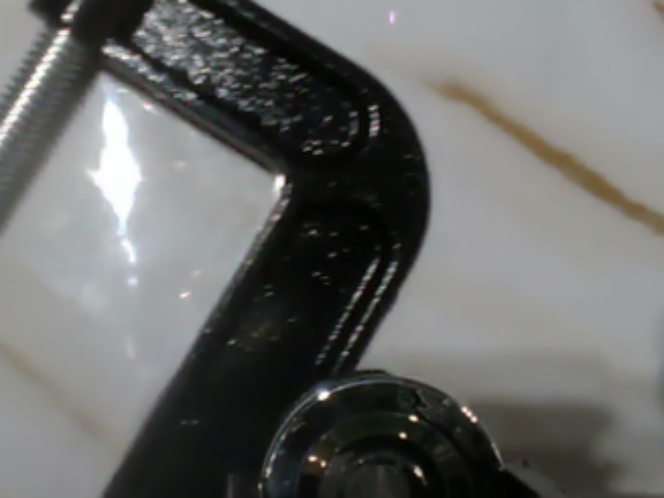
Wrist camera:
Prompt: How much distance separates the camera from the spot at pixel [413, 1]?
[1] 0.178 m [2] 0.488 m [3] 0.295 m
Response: 3

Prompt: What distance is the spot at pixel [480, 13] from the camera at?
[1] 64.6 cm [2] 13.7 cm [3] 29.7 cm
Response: 3

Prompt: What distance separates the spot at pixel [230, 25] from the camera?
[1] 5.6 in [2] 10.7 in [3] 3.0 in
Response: 2

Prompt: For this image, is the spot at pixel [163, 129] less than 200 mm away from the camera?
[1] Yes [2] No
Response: 2

